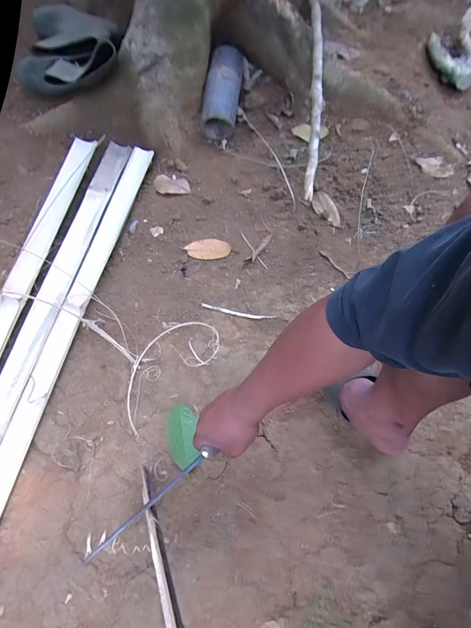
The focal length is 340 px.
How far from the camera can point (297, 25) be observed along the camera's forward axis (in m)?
0.909

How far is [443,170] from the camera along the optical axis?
877 mm

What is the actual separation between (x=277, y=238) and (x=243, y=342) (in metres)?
0.275

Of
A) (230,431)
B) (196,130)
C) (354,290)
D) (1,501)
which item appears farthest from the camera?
(196,130)

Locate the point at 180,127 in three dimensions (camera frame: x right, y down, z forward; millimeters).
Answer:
(-152, -513, 946)

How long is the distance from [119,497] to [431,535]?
55.0 centimetres

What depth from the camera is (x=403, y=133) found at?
93.1cm

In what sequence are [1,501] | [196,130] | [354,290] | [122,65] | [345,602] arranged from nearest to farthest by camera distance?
1. [354,290]
2. [345,602]
3. [1,501]
4. [122,65]
5. [196,130]

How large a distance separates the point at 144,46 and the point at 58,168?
1.233 ft

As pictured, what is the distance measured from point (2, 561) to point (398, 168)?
1.220m

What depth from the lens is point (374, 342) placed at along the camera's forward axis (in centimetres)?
30.3

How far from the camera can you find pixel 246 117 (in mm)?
1003

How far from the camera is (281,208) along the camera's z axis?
86.1 cm

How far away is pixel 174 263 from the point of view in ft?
2.716

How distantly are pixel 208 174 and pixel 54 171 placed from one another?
419 millimetres

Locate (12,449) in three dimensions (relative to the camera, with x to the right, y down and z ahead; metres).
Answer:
(-0.429, 0.261, 0.663)

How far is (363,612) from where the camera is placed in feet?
1.837

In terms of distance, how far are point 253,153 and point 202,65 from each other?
0.273 m

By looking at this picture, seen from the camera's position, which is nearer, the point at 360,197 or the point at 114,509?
the point at 114,509

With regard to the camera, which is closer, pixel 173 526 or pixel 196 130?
pixel 173 526

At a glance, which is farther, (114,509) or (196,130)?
(196,130)

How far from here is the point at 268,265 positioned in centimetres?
81.2

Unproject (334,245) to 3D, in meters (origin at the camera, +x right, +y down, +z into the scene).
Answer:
(0.235, -0.164, 0.819)
